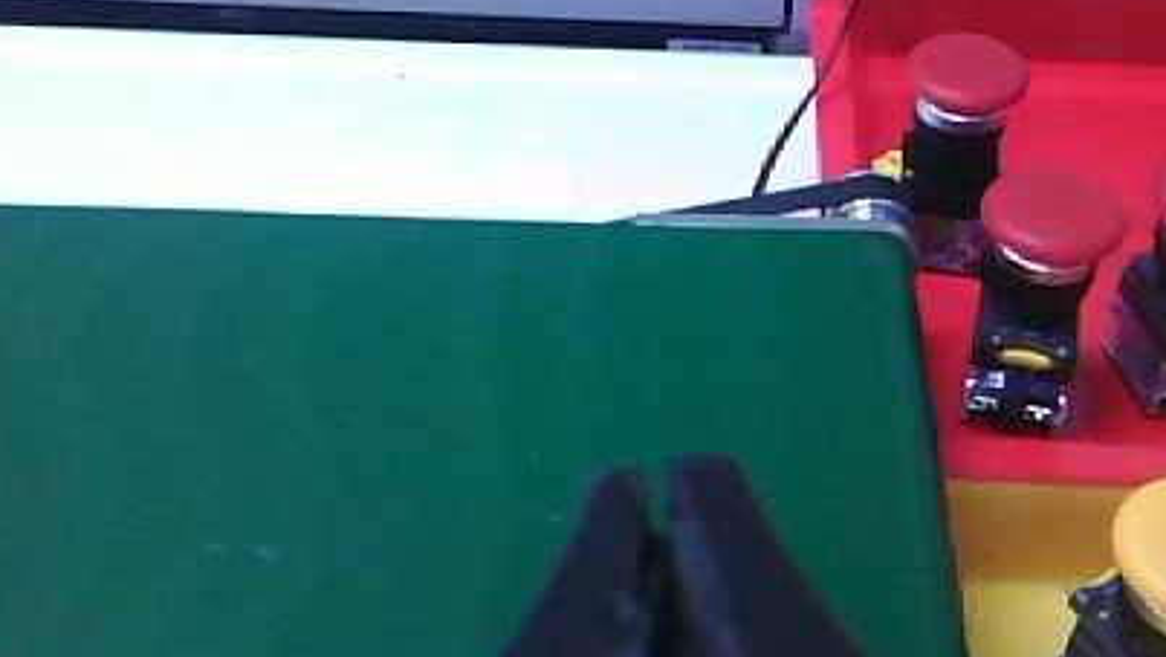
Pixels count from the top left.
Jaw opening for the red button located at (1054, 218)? I'd put it at 3.7 cm.
